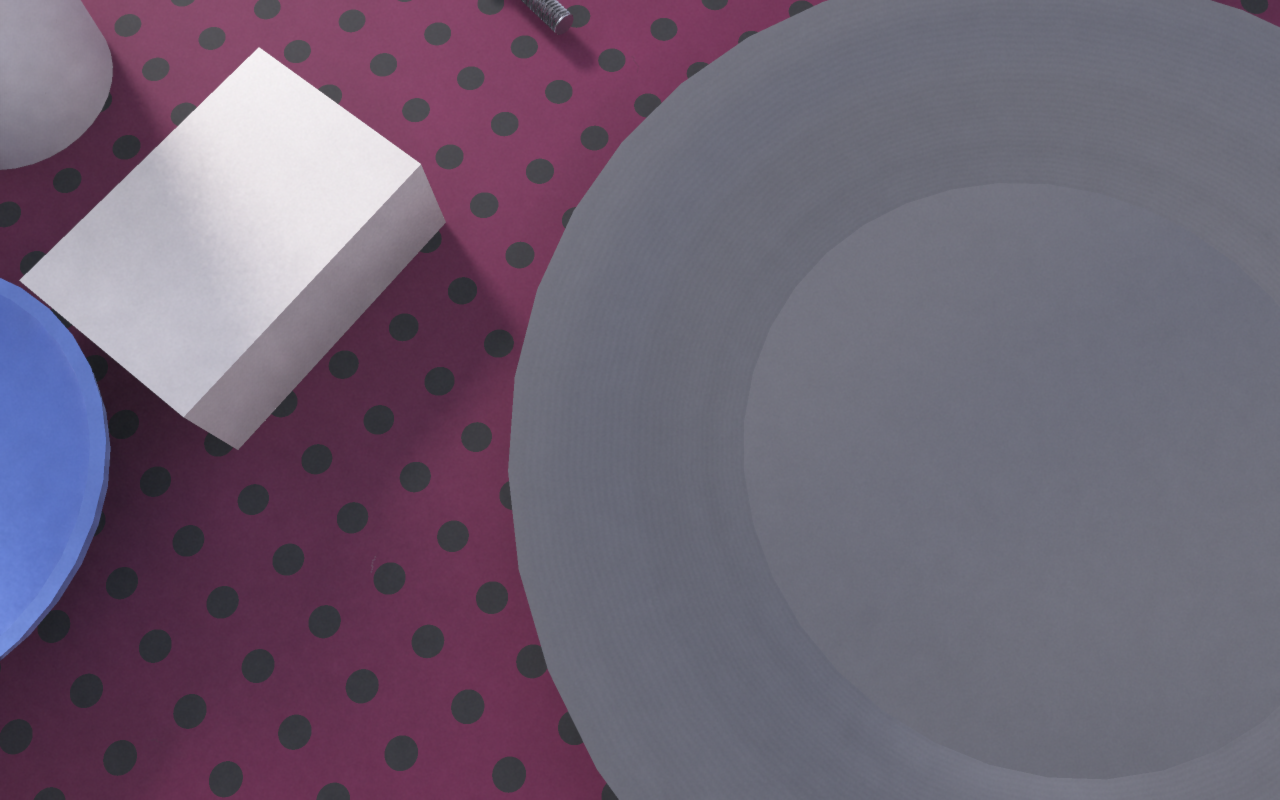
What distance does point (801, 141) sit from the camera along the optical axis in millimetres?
221

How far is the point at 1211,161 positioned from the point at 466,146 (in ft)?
0.555

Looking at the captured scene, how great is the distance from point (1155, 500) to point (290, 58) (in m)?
0.221

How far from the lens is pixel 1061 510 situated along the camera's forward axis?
0.668ft

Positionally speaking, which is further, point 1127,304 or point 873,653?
point 1127,304

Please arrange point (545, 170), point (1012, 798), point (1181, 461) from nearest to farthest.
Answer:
point (1012, 798)
point (1181, 461)
point (545, 170)

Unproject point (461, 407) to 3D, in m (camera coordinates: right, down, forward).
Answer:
(-0.039, 0.002, 0.216)

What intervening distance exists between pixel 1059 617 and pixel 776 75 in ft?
0.425

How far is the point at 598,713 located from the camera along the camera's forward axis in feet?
0.593

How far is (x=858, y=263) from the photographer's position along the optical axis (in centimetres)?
22.0

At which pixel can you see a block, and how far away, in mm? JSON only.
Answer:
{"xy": [241, 247], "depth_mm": 199}

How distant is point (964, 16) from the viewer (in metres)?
0.225

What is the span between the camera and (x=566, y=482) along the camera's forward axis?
0.639 ft

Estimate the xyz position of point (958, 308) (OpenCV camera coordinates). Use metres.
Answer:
(0.070, -0.020, 0.217)

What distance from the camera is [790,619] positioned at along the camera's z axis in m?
0.197

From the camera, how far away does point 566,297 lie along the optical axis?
0.672ft

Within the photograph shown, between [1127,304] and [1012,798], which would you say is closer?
[1012,798]

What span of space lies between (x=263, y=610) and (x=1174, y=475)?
0.190 m
